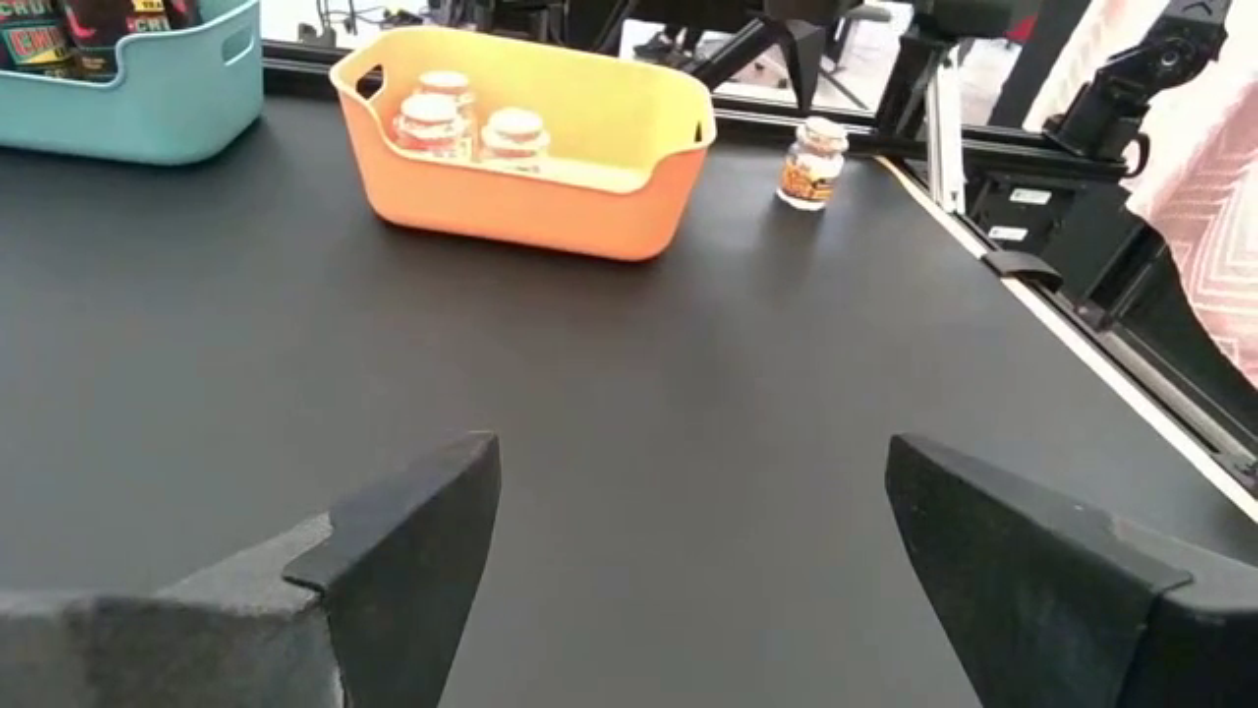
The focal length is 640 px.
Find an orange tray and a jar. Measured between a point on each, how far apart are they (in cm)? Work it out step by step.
Orange tray: at (626, 109), depth ~ 44.5 cm
Jar: at (814, 158), depth ~ 46.3 cm
Difference across the image ~ 14.0 cm
Depth difference = 46.3 - 44.5 = 1.8 cm
Total distance = sqrt(difference across the image**2 + depth difference**2) = sqrt(14.0**2 + 1.8**2) = 14.1 cm
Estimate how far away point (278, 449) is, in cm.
24.2
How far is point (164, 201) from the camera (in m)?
0.36
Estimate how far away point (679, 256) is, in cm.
40.3
